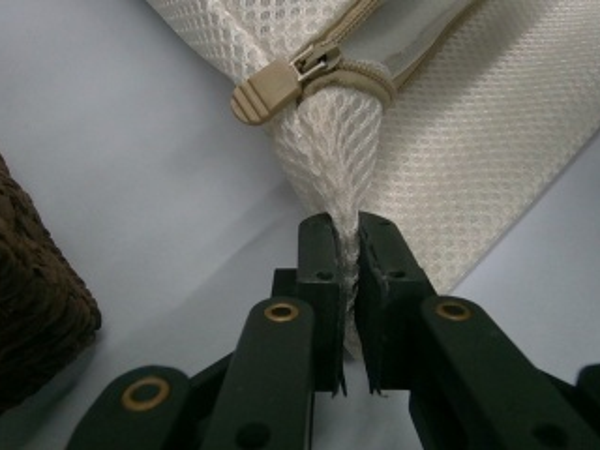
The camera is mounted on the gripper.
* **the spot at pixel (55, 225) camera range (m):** 0.112
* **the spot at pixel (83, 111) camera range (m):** 0.132
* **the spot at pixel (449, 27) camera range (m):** 0.146
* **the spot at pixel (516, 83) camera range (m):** 0.146
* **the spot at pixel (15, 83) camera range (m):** 0.135
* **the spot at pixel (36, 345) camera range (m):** 0.080
